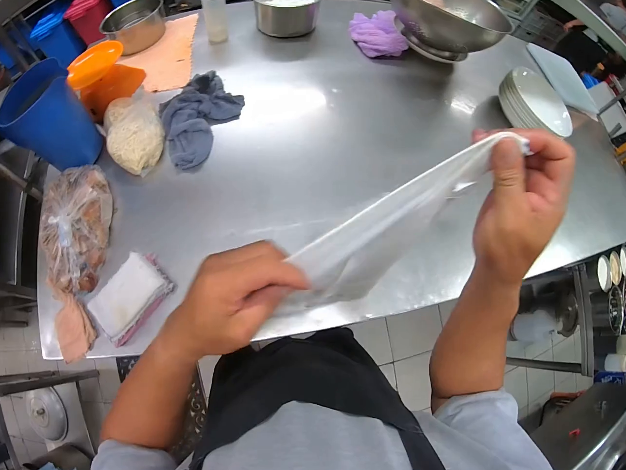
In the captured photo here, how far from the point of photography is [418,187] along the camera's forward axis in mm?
191

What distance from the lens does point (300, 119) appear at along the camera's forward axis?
63.5 cm

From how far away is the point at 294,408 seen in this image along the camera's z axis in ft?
0.922

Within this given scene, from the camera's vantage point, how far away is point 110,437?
0.763 feet

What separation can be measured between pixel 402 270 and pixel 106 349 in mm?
599

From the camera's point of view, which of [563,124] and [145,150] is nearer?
[145,150]

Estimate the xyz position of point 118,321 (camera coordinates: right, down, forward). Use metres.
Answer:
(-0.337, 0.142, 0.423)

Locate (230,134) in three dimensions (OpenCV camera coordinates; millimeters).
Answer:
(-177, -220, 607)

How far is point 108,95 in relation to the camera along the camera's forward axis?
52.3cm

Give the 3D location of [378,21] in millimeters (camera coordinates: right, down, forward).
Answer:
(201, -668, 740)

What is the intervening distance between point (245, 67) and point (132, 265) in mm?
553

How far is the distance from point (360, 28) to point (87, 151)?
2.543 ft

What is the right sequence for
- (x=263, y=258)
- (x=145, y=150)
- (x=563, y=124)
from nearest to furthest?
(x=263, y=258), (x=145, y=150), (x=563, y=124)

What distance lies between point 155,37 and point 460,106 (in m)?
0.891

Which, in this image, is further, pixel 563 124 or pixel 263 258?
pixel 563 124

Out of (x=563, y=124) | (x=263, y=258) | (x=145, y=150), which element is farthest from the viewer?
(x=563, y=124)

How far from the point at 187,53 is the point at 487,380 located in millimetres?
936

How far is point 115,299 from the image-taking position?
1.424 ft

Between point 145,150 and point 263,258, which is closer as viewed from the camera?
point 263,258

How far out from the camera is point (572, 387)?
1.420 metres

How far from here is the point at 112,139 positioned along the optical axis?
0.506m

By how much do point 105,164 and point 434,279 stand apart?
0.771m

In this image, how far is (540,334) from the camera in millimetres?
993
